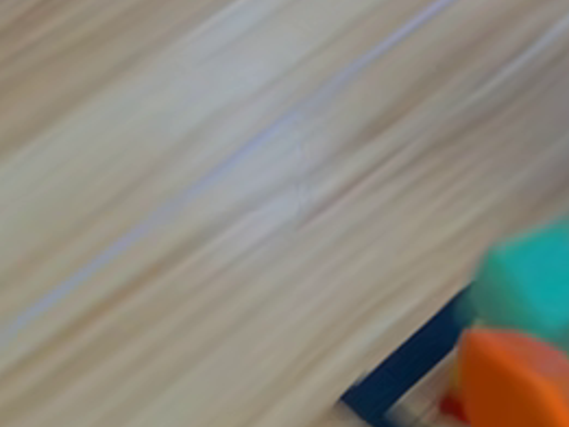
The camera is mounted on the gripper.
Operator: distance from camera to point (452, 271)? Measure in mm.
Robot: 469
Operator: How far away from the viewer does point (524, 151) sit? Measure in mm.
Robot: 517
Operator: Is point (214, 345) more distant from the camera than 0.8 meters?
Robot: nope
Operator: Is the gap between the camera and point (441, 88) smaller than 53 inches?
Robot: yep
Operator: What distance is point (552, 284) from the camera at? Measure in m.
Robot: 0.353
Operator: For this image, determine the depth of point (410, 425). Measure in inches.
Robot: 16.3
